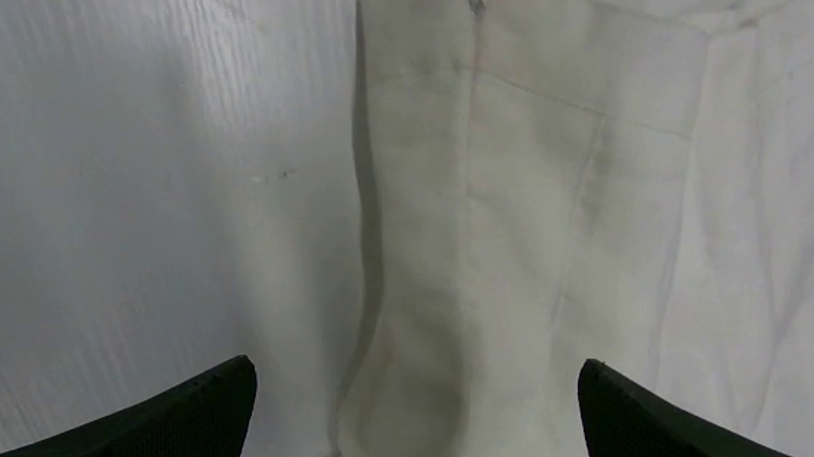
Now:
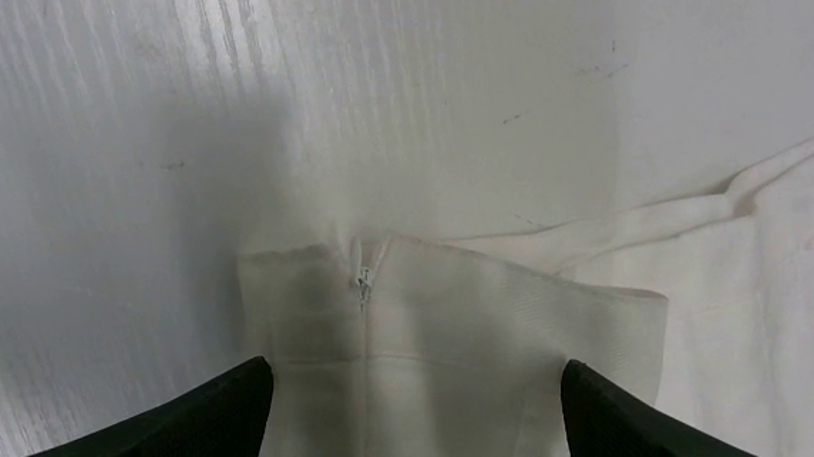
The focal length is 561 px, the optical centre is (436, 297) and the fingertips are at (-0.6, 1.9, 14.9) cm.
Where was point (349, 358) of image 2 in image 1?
[460, 66]
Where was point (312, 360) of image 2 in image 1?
[427, 70]
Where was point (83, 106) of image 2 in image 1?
out of view
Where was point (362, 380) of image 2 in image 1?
[469, 91]
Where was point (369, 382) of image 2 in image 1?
[474, 93]
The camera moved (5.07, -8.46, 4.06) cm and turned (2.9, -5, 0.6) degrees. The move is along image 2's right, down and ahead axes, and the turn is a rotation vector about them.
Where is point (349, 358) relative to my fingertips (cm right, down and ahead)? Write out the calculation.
Match in image 1: (460, 66)
Lens distortion: small
Without the rotation = (460, 66) rotated by (-2.9, 5, -0.6) degrees = (506, 97)
Parallax in y = 97 - 358 = -261 px
Pixels from centre = 97 - 297 = -200 px
Depth = (focal length * move down - pixels from centre * move ahead) / parallax = (561 * (-8.46) - (-200) * 4.06) / (-261) = (-4746.06 - (-812)) / (-261) = -3934.06 / (-261) = 15.1 cm
Right of the camera = (x - centre x) * depth / focal length = (349 - 436) * 15.1 / 561 = -2.3 cm
Down from the camera = (y - centre y) * depth / focal length = (358 - 297) * 15.1 / 561 = 1.6 cm
Offset = (right, down, depth) - fingertips = (-2.3, 1.6, 15.1) - (-0.6, 1.9, 14.9) = (-1.7, -0.3, 0.2) cm
Would closing now pinch that exact spot? yes
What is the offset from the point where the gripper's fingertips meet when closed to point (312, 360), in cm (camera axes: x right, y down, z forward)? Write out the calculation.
Match in image 1: (427, 70)
Lens distortion: small
Without the rotation = (427, 70) rotated by (-2.9, 5, -0.6) degrees = (474, 102)
Parallax in y = 102 - 360 = -258 px
Pixels from centre = 102 - 297 = -195 px
Depth = (focal length * move down - pixels from centre * move ahead) / parallax = (561 * (-8.46) - (-195) * 4.06) / (-258) = (-4746.06 - (-791.7)) / (-258) = -3954.36 / (-258) = 15.3 cm
Right of the camera = (x - centre x) * depth / focal length = (312 - 436) * 15.3 / 561 = -3.4 cm
Down from the camera = (y - centre y) * depth / focal length = (360 - 297) * 15.3 / 561 = 1.7 cm
Offset = (right, down, depth) - fingertips = (-3.4, 1.7, 15.3) - (-0.6, 1.9, 14.9) = (-2.8, -0.2, 0.4) cm
Would closing now pinch that exact spot? maybe
